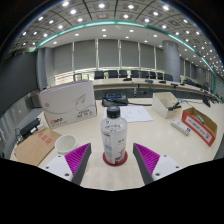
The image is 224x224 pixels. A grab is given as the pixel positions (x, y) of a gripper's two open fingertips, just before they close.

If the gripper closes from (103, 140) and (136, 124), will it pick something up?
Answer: No

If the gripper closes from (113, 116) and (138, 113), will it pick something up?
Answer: No

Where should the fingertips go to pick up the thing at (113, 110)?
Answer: [[99, 122], [127, 118]]

